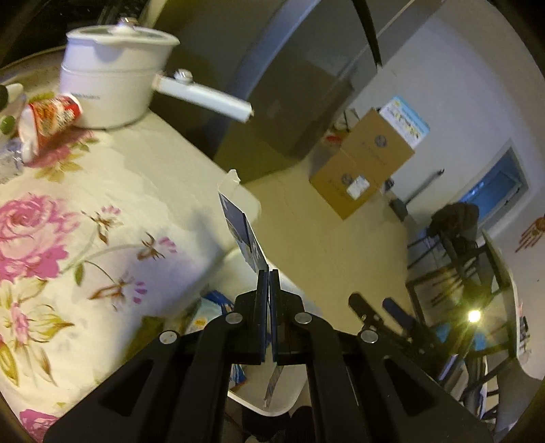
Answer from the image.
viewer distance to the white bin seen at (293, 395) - 9 inches.
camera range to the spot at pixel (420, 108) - 64 inches.
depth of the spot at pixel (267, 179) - 40 inches.
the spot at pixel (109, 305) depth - 6 inches.
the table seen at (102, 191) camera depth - 8 inches.
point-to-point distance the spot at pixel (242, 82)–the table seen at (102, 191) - 14 inches.
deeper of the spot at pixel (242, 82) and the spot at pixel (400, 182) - The spot at pixel (400, 182).
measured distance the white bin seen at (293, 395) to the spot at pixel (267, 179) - 36 inches.
